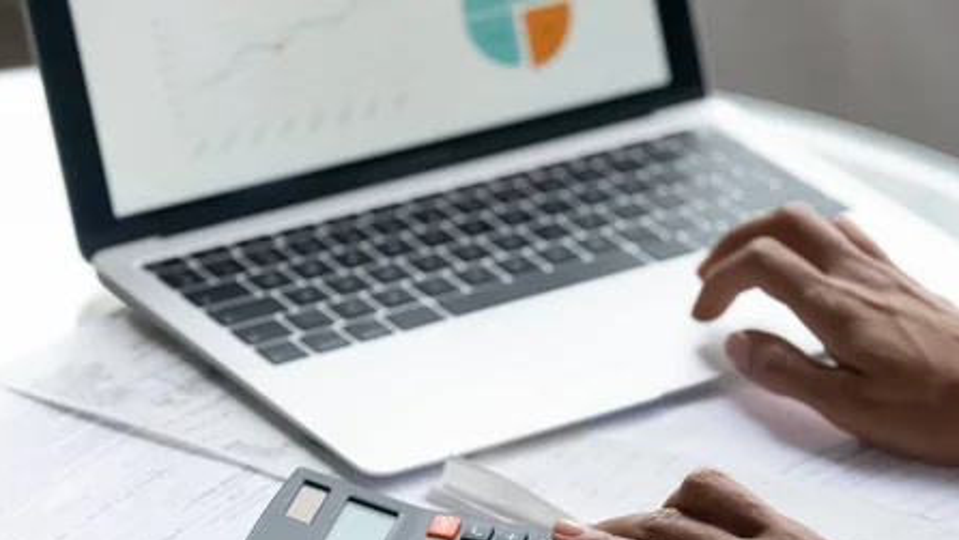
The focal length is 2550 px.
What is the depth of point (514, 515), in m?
0.886
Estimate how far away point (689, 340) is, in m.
0.989
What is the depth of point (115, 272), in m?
1.007
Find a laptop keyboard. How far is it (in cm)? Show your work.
Pixel: (482, 242)
Endpoints: (198, 306), (824, 196)
Span in pixels = sqrt((824 - 198)^2 + (306 - 196)^2) = 636 px
Real span ≈ 25.8 cm
Depth = focal length * real span / span in pixels = 2550 * 25.8 / 636 = 103.4 cm
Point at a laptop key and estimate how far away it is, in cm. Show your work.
Pixel: (540, 282)
Endpoints: (446, 308), (637, 259)
Span in pixels = sqrt((637 - 446)^2 + (308 - 259)^2) = 197 px
Real span ≈ 7.9 cm
Depth = focal length * real span / span in pixels = 2550 * 7.9 / 197 = 102.3 cm
